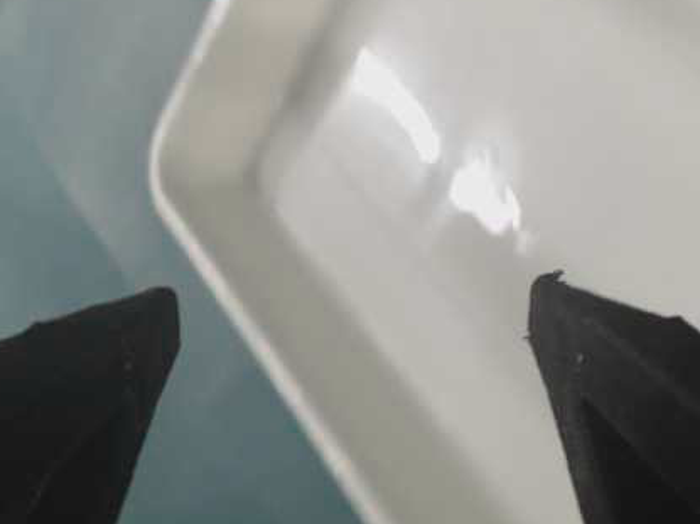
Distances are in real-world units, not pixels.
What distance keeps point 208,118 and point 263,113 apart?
0.086 feet

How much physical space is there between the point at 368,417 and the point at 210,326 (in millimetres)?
135

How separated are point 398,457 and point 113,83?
312mm

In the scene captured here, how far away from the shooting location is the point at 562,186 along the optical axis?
1.279 feet

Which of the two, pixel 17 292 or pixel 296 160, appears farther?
pixel 17 292

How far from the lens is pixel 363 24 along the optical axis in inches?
18.68

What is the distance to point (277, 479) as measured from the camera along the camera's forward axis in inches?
19.37

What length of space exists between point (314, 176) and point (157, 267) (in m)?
0.13

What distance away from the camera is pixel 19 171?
69.6 centimetres

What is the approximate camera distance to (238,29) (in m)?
0.49

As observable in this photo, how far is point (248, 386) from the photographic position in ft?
1.68

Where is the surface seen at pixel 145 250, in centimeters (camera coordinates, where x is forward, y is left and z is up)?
(58.7, 11.0, 0.6)

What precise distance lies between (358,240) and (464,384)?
0.279ft

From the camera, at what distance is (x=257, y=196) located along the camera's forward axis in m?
0.52

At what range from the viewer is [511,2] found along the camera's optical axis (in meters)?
0.42

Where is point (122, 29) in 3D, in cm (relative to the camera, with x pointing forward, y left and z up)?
(62.2, 12.9, 13.2)

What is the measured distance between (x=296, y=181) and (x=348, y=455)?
0.14 m

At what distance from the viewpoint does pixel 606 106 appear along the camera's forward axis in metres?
0.38

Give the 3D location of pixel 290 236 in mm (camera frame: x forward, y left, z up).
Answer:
(496, 27, 11)

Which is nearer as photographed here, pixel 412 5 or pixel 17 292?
pixel 412 5
